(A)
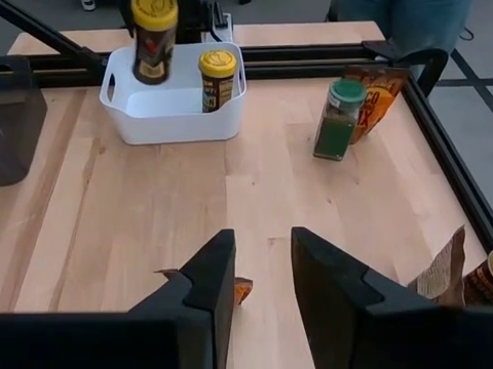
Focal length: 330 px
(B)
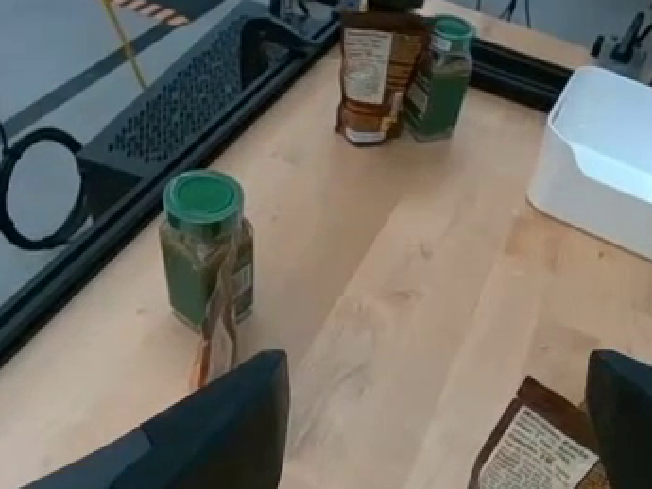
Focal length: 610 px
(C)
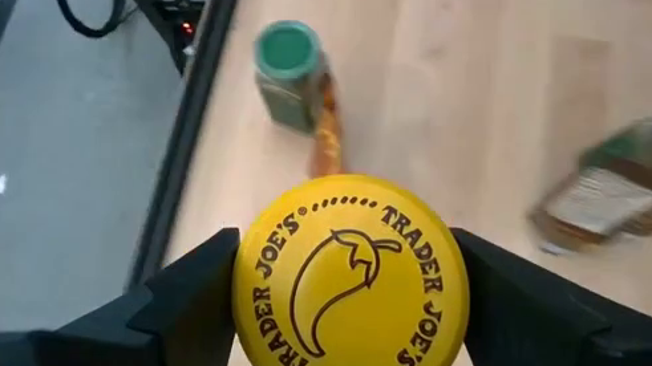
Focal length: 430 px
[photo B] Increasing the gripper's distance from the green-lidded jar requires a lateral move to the right.
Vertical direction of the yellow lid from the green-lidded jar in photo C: down
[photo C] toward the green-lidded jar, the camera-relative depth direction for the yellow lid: farther
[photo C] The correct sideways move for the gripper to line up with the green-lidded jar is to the left.
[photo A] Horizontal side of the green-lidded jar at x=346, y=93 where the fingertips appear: left
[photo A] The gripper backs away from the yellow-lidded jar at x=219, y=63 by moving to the right.
